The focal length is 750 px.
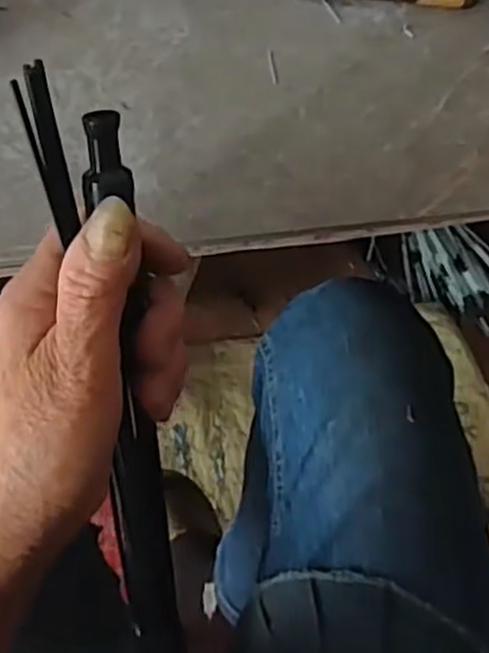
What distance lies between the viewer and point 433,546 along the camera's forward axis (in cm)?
52.8

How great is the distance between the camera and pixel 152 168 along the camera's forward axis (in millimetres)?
356

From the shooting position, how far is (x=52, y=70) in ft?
1.175

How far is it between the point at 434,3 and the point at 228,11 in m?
0.111

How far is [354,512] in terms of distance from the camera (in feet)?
1.713

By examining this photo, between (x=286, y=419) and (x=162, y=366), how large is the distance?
0.942 ft

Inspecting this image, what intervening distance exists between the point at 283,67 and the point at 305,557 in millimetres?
325

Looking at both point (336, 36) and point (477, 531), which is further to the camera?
point (477, 531)

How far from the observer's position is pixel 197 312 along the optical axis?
110.8 centimetres

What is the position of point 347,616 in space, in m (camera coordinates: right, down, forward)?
(0.058, 0.169, 0.500)

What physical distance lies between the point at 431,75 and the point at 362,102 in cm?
4.0

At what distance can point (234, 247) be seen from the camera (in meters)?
0.368

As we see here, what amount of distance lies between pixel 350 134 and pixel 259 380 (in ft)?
0.919

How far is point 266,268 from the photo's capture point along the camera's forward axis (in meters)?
1.112

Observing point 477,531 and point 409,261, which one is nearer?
point 477,531

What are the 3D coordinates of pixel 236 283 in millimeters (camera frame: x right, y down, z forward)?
(-14, -67, 1115)

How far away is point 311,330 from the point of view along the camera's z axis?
1.884 ft

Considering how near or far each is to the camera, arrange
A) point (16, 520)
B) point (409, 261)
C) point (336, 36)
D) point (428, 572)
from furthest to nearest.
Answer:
point (409, 261)
point (428, 572)
point (336, 36)
point (16, 520)

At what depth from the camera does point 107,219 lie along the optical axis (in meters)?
0.245

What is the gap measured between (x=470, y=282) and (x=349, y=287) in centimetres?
62.7

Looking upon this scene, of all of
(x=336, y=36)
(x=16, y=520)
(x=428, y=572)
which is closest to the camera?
(x=16, y=520)

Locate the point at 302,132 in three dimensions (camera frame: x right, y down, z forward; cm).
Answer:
(2.9, -9.8, 37.3)
